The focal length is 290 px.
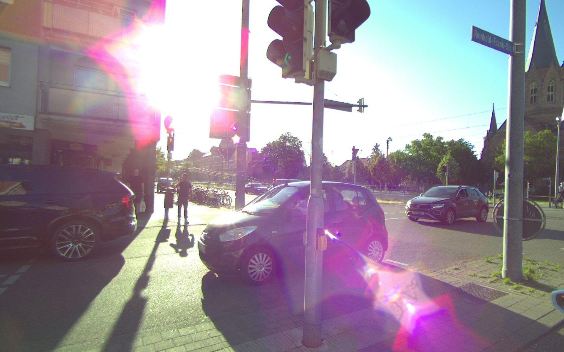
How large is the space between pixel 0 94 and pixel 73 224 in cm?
809

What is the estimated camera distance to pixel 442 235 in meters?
8.73

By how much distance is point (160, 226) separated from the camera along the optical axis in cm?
970

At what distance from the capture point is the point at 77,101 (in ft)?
34.4

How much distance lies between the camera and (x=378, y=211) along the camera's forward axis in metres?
5.55

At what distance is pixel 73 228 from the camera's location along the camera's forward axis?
5548 millimetres

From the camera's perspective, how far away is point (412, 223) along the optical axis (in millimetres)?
11031

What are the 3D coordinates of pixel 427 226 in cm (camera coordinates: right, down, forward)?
(527, 170, 1061)

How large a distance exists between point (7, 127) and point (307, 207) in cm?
1416

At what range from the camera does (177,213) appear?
36.0 feet

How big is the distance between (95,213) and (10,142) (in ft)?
35.0

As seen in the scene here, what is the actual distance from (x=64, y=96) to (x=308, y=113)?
37.4 feet

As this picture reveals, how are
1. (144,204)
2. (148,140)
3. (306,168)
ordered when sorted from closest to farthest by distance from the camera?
1. (306,168)
2. (144,204)
3. (148,140)

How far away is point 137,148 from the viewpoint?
41.5ft

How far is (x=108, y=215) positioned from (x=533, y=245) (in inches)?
403

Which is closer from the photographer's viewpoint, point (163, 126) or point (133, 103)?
point (163, 126)

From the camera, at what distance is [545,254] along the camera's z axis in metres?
6.38

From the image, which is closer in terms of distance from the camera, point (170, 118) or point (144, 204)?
point (144, 204)

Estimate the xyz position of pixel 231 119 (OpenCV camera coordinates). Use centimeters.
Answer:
(-274, -294, 1514)

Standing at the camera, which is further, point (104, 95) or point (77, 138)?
point (77, 138)

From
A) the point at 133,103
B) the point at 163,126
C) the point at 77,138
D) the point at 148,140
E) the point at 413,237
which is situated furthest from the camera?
the point at 77,138

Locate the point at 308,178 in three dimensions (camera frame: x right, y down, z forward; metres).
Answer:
(0.22, 0.00, 2.60)

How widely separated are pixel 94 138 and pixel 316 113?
14.4m
